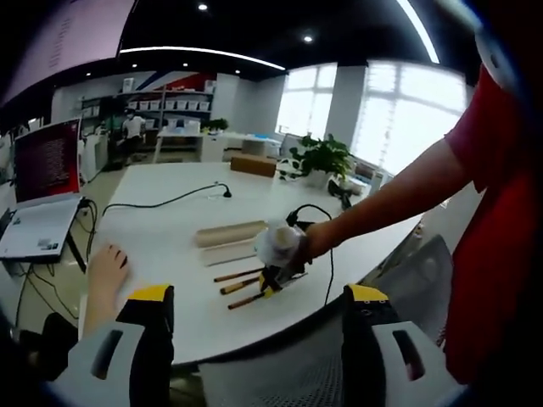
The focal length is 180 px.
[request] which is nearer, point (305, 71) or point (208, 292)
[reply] Point (208, 292) is closest.
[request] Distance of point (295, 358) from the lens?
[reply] It's 9.4 inches away.
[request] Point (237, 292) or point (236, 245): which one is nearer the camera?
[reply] I'd say point (237, 292).
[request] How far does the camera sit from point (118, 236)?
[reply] Depth: 15.8 inches.
